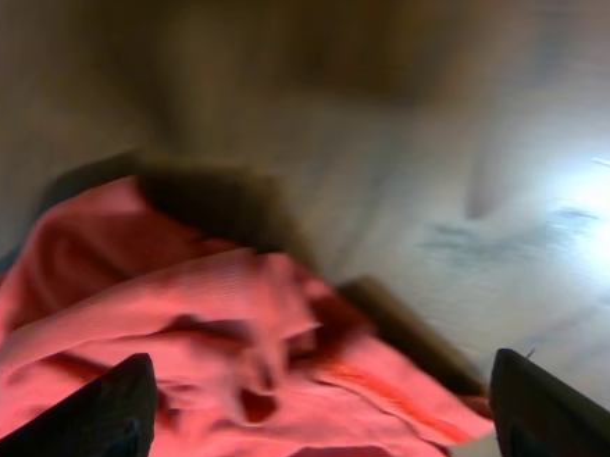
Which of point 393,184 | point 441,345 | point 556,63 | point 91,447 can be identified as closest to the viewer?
point 91,447

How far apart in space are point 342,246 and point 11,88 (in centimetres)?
10.4

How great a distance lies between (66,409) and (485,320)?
4.32 inches

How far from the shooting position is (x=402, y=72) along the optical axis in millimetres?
103

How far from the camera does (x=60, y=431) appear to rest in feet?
0.210

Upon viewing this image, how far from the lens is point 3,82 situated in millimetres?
129

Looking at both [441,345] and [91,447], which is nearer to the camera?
[91,447]

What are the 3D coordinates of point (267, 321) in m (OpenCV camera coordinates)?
(-0.010, 0.024, 0.119)

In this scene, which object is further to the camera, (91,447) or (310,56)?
(310,56)

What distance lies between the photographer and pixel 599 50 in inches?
3.59

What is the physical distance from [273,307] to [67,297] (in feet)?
0.240

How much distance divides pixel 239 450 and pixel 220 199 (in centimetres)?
10.9

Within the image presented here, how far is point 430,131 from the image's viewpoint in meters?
0.108

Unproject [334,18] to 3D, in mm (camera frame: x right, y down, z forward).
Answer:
(7, -47, 100)

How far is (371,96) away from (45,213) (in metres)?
0.113

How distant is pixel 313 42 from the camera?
0.104 m

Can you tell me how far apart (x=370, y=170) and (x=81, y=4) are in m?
0.083

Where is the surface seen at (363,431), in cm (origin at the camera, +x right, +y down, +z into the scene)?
(2.0, 6.9, 15.3)

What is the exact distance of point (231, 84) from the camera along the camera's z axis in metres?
0.113

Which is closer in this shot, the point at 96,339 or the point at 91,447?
the point at 91,447

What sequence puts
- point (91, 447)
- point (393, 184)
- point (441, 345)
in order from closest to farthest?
1. point (91, 447)
2. point (393, 184)
3. point (441, 345)

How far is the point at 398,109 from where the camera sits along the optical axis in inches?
4.21

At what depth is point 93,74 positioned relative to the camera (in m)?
0.121
